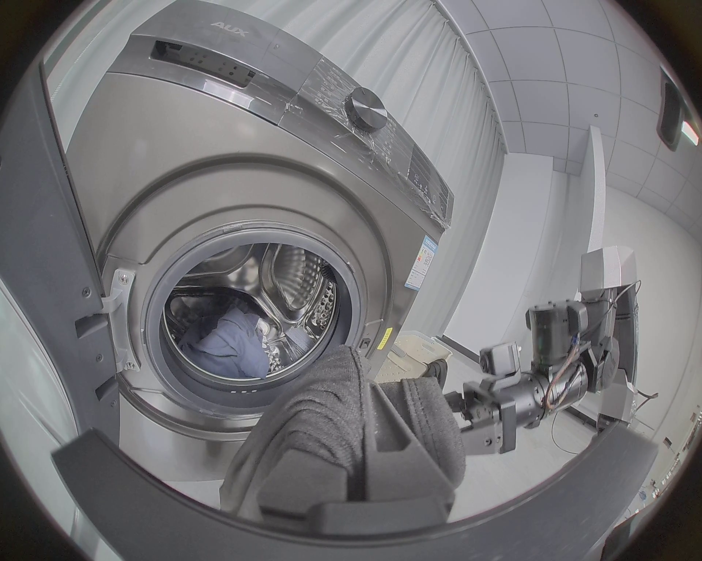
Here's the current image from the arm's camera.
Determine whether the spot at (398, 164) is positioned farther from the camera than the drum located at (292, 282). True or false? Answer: false
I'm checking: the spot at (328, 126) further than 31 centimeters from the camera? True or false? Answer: false
